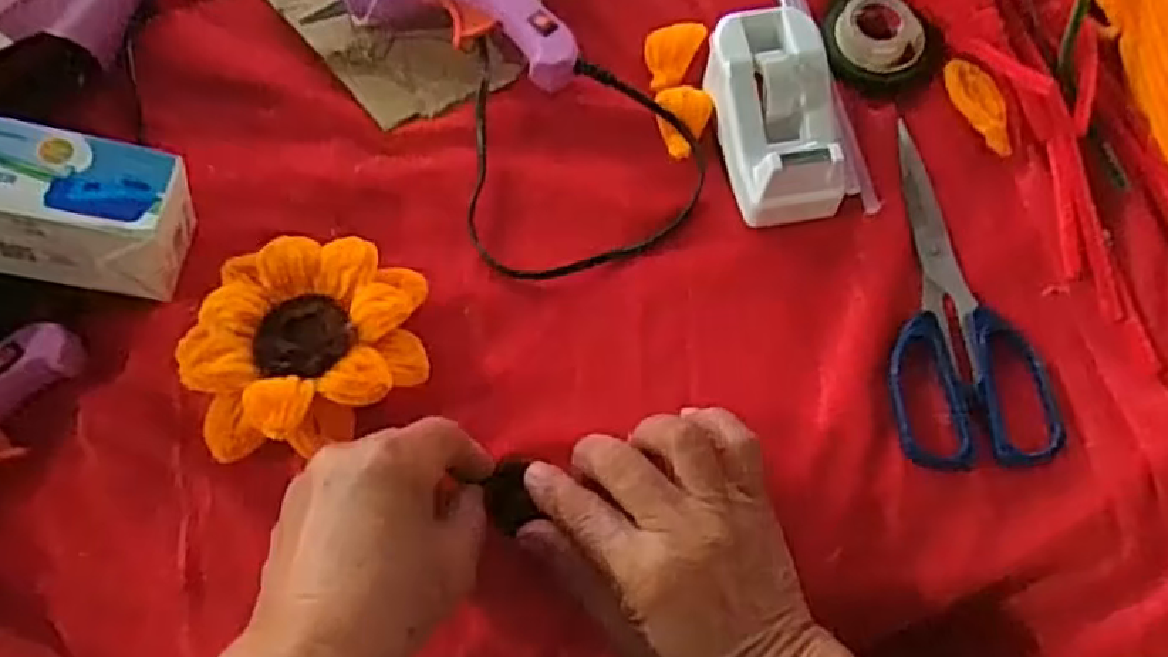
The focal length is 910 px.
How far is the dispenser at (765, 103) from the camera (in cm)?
44.8
